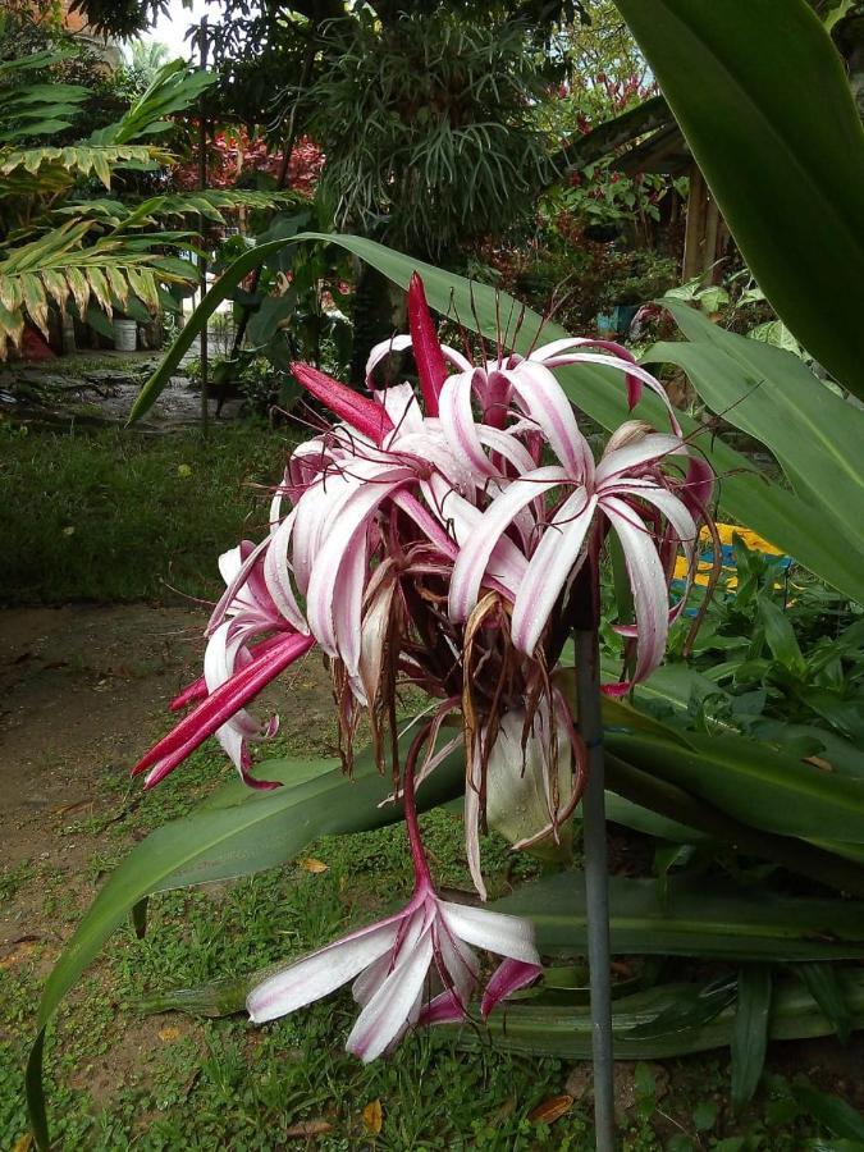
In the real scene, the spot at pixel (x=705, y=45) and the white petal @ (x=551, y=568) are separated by 333 mm, point to point.
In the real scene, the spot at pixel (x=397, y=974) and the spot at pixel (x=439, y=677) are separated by 203 mm, point to point.
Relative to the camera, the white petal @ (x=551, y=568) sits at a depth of 831 mm.
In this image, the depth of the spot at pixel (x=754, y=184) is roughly 902 mm.
